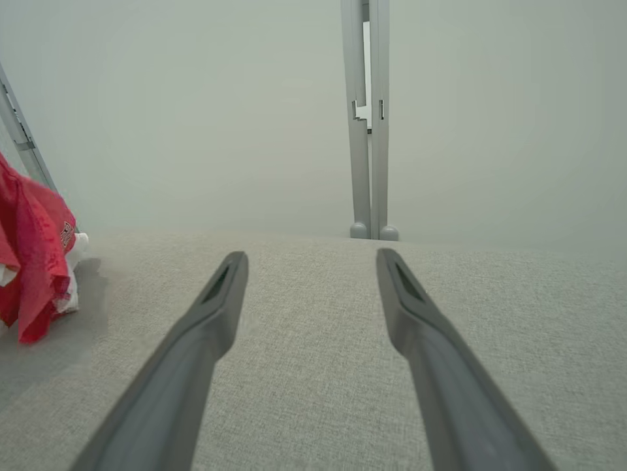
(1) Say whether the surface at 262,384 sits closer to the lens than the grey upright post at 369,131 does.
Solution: yep
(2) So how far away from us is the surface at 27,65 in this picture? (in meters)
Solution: roughly 0.823m
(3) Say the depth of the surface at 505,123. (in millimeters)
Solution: roughly 569mm
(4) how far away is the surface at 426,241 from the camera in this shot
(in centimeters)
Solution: roughly 71.7cm
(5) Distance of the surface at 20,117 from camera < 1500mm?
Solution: yep
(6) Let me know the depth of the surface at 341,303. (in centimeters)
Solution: roughly 30.3cm
